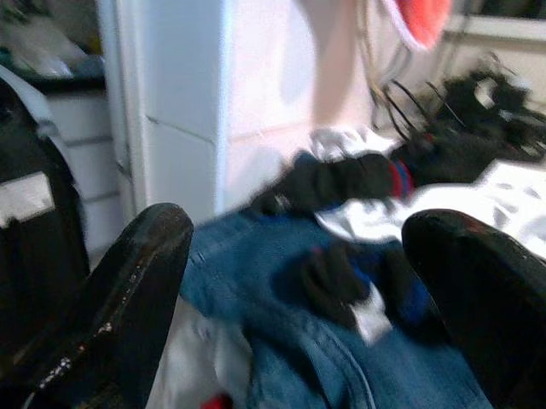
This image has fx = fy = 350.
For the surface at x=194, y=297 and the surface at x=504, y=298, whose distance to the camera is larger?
surface at x=194, y=297
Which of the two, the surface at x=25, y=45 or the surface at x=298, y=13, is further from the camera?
surface at x=25, y=45
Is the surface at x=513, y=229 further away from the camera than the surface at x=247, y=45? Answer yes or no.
no
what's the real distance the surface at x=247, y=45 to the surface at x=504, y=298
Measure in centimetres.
30.6
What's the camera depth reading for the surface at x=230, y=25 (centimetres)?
31.4
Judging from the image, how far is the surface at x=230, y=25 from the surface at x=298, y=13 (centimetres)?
7.8
